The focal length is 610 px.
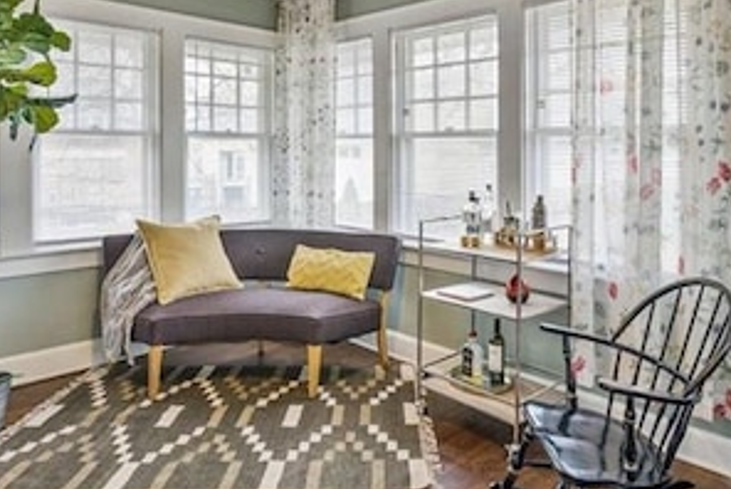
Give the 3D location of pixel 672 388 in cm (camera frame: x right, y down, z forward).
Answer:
(118, 53, 237)

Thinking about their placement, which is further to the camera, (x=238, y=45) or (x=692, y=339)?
(x=238, y=45)

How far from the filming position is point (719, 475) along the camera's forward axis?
8.55ft

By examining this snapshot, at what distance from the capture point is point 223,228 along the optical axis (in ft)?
14.3

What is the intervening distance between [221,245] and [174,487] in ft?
5.61

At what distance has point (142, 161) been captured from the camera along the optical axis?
413cm

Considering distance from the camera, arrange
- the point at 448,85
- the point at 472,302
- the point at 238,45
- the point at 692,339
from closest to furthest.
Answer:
the point at 692,339, the point at 472,302, the point at 448,85, the point at 238,45

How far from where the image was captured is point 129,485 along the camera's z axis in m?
2.64

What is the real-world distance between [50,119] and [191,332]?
4.26 feet

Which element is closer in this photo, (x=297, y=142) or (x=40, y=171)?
(x=40, y=171)

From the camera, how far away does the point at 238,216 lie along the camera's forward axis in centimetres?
465

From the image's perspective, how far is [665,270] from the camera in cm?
263

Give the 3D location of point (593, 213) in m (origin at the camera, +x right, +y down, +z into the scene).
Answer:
(1.08, -0.16, 2.83)

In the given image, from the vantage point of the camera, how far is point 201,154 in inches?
173

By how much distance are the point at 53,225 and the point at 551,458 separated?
3.15 metres

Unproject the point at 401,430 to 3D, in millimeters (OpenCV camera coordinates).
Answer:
(185, 854, 3054)

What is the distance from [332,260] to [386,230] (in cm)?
47

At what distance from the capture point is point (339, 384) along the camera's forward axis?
3637 millimetres

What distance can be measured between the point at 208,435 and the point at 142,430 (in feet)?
1.08

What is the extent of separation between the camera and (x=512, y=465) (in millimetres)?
2461

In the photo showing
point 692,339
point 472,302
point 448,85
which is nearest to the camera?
point 692,339

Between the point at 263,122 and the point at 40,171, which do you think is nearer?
the point at 40,171

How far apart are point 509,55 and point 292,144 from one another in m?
1.89
